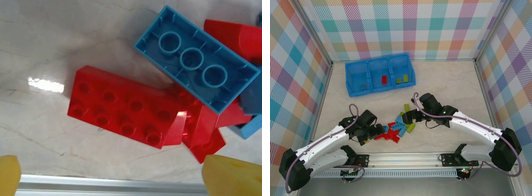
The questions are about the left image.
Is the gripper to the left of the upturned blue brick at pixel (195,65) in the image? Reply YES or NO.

YES

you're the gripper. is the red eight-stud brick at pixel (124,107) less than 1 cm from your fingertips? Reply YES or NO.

NO

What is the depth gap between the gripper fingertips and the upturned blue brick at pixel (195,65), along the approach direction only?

Roughly 4.0 cm.

